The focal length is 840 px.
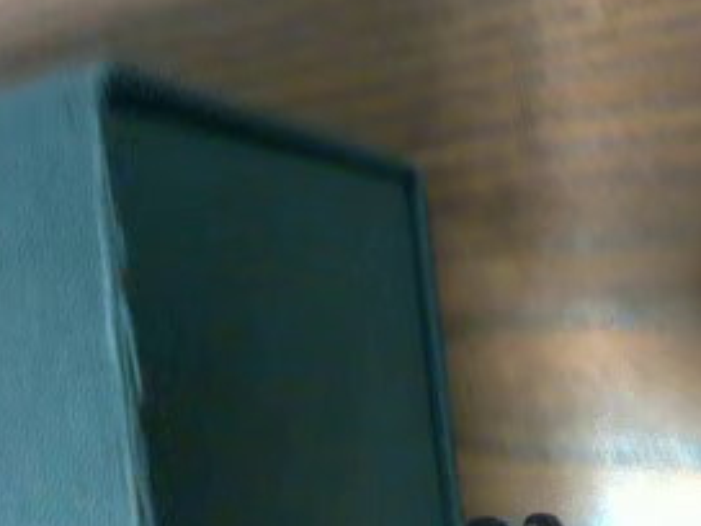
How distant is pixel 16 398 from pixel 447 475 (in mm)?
83

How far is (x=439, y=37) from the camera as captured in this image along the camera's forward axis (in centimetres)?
16.7

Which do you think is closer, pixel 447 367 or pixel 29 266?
pixel 29 266

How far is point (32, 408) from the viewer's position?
100 millimetres

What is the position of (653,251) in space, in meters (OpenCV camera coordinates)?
(0.055, -0.002, 0.144)

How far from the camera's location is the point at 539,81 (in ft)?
0.51

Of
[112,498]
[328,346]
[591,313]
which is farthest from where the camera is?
[591,313]

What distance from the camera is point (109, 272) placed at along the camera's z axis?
3.70 inches

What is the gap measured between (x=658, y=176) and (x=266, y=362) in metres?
0.08

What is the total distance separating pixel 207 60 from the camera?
194 millimetres

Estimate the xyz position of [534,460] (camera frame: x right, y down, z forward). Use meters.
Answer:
(0.035, 0.037, 0.154)

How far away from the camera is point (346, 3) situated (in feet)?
0.58

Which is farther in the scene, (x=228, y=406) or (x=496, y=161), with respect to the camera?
(x=496, y=161)

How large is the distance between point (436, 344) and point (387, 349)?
0.066 ft

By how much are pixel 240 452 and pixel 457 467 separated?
68 mm

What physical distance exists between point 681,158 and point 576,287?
0.099 feet

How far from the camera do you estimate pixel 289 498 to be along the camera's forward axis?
0.364 feet

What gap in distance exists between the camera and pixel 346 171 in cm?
14.8

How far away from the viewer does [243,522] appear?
0.10 metres

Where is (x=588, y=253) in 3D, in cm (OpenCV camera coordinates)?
(4.4, -0.2, 15.0)

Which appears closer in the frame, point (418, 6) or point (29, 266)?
point (29, 266)

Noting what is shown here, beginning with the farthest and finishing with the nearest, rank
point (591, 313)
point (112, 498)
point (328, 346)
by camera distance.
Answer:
point (591, 313)
point (328, 346)
point (112, 498)
